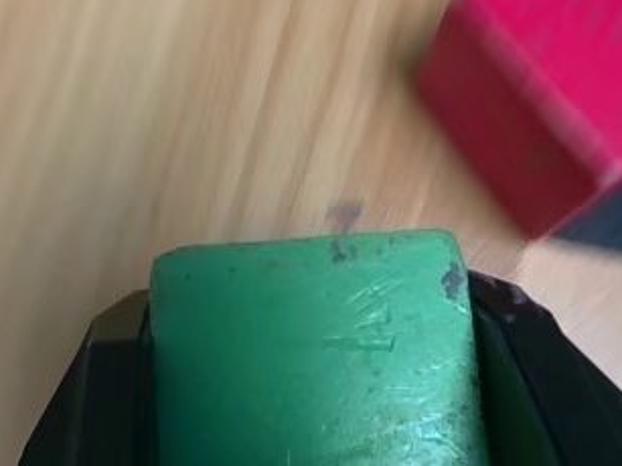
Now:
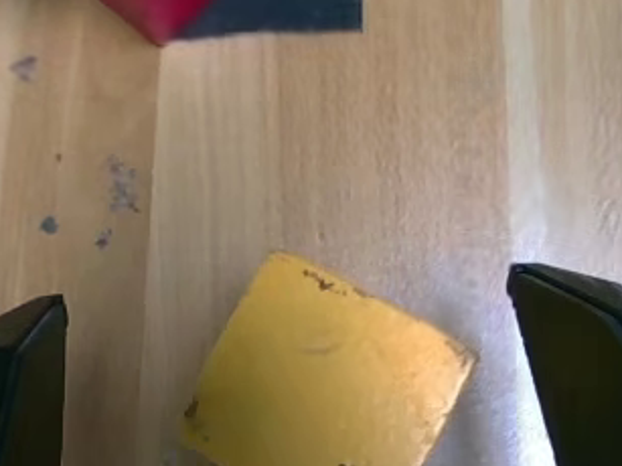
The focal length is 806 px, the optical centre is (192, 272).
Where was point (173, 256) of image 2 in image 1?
out of view
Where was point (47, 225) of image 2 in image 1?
hidden
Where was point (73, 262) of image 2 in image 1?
out of view
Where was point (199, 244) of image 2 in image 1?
out of view
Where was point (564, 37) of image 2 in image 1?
out of view
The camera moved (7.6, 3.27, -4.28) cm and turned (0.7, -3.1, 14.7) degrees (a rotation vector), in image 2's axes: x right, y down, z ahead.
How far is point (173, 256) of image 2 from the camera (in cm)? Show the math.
In image 1: out of view, so can't triangulate
Estimated depth ≈ 18.1 cm
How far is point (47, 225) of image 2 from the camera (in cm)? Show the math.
In image 1: hidden, so can't triangulate
Estimated depth ≈ 18.7 cm
